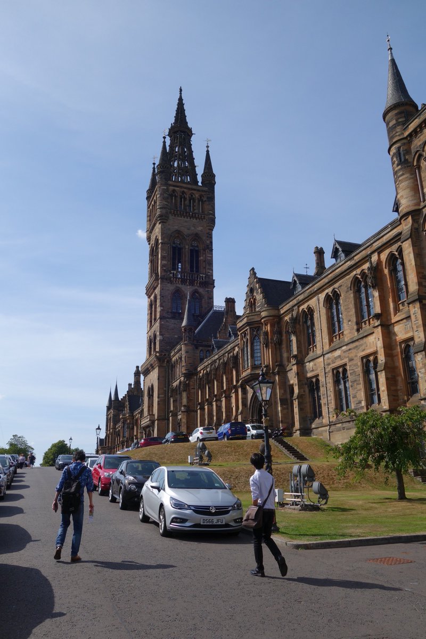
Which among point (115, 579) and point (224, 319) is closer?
point (115, 579)

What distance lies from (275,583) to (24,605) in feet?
10.7

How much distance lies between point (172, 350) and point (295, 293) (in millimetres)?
35541

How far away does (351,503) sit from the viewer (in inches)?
664

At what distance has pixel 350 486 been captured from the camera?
73.8 ft

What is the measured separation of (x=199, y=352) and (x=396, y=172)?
41.5 meters

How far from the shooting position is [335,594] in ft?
21.4

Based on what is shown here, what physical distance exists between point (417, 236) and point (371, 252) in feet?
14.6

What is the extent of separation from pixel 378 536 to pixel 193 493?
3940mm

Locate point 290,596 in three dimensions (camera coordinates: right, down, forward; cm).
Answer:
(97, 347, 644)

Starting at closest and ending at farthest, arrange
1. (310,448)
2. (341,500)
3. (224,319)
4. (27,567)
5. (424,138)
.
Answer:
(27,567) → (341,500) → (424,138) → (310,448) → (224,319)

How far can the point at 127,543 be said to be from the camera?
33.8 ft

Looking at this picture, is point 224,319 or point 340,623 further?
point 224,319

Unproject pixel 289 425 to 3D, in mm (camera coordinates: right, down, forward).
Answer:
(5954, 8236, 40031)

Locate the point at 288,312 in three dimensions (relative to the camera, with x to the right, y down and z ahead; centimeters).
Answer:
(614, -54, 4184)

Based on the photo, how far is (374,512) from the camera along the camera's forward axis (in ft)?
48.1

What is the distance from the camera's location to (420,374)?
2533 centimetres

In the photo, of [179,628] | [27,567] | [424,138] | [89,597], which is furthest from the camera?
[424,138]

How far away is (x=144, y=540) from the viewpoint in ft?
34.9

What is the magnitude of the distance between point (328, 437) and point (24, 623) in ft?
104

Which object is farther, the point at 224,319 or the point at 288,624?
the point at 224,319

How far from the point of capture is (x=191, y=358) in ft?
217

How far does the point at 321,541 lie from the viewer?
9.82m
